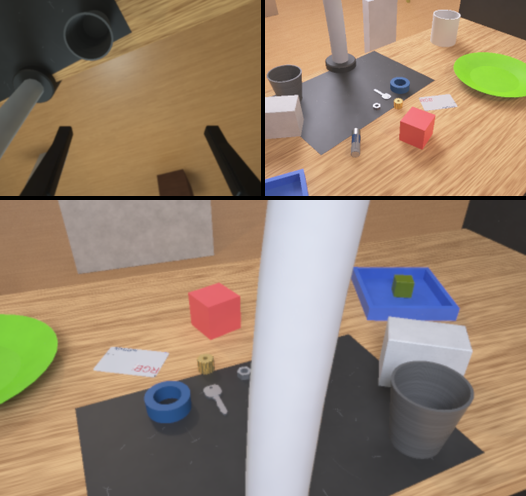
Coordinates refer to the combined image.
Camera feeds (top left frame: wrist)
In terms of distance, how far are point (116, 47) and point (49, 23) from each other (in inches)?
5.29

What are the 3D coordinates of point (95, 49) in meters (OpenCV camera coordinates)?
(-0.063, -0.086, 0.317)

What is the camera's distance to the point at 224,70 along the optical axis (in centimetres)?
133.1

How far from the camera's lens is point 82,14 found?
0.829ft

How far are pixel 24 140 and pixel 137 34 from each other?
1.831 meters

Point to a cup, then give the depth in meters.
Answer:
(88, 35), 0.344 meters

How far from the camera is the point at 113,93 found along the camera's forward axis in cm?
144.7

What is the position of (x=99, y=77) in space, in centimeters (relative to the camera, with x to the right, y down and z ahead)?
(-23.1, -15.5, 135.5)

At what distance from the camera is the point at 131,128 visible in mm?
1684

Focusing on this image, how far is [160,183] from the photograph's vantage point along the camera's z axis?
2039 mm

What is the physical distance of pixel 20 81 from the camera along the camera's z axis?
0.387 meters

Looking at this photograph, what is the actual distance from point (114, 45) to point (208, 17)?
0.185m

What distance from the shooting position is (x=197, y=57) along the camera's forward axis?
1.267m

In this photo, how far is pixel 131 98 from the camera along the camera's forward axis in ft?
4.849
